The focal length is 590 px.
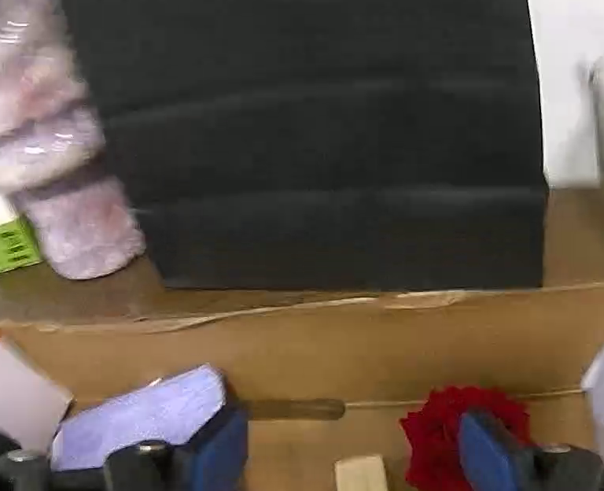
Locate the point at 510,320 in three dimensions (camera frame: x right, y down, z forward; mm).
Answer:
(84, 30, 224)

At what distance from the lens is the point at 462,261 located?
12.47 inches

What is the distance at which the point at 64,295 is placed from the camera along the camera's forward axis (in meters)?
0.43

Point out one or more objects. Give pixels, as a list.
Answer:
- red flower (445, 444)

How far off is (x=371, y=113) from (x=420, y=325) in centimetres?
11.1

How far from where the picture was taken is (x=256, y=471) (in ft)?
0.86

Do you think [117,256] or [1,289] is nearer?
[117,256]

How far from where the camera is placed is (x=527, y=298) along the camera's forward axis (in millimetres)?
215

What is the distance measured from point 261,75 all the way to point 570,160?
222mm

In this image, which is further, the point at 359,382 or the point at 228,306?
the point at 228,306

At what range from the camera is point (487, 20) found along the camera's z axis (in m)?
0.23

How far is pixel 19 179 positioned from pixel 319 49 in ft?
0.76

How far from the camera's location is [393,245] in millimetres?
327

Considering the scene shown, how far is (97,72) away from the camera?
1.037 feet

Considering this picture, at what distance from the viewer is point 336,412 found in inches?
10.78

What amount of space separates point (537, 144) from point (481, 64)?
4.8 cm

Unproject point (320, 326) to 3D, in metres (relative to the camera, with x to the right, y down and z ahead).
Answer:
(0.008, 0.034, 0.247)

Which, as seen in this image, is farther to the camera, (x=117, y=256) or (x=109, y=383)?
(x=117, y=256)
